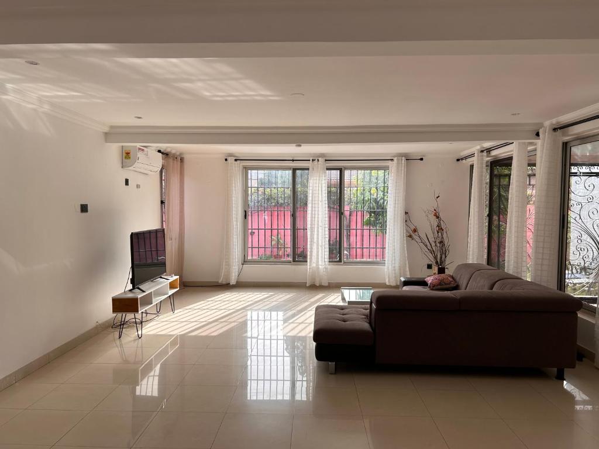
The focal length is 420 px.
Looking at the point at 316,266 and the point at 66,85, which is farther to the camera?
the point at 316,266

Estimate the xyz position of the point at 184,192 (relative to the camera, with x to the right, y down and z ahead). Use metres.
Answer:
(-2.15, -0.60, 7.79)

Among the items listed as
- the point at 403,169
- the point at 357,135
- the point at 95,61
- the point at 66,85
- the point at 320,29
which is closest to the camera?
the point at 320,29

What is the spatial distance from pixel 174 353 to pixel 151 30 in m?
3.19

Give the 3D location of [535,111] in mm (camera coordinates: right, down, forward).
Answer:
(2419, -1160, 4258)

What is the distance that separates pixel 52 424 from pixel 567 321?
410 cm

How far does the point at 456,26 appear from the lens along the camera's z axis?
86.4 inches

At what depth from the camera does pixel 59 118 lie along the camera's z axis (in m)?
4.24

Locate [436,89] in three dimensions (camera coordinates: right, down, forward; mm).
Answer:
(1151, -1136, 3500)

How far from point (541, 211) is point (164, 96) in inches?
161

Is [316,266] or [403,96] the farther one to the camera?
[316,266]

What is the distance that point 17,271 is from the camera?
3.61 m

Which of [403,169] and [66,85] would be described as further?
[403,169]

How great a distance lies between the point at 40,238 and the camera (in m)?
3.93

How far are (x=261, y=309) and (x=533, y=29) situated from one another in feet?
16.0

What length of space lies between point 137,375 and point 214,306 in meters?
2.62

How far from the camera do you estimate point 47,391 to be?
339 cm

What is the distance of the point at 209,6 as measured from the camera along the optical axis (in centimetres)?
221

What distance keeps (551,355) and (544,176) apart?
1.98m

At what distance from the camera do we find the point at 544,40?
7.21ft

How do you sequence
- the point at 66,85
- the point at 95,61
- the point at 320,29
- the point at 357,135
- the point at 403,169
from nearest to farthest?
the point at 320,29
the point at 95,61
the point at 66,85
the point at 357,135
the point at 403,169

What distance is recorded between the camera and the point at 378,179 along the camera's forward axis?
788 cm

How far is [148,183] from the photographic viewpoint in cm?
639
